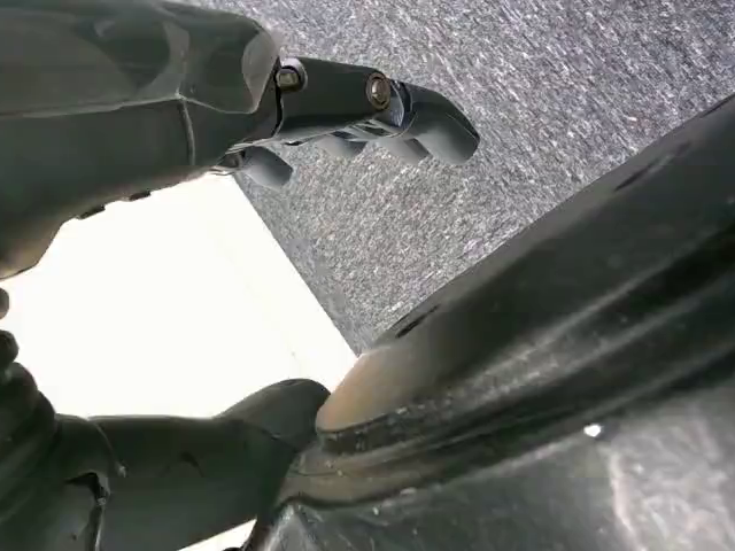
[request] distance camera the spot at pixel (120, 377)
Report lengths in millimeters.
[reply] 601mm
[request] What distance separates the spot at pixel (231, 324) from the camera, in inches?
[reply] 27.8in
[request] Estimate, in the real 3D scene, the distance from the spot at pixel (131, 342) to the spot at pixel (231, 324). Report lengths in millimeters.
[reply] 136mm
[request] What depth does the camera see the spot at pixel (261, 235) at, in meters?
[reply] 0.746m
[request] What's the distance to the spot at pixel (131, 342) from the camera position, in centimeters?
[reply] 62.6cm
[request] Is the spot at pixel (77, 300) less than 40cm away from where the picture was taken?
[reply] No
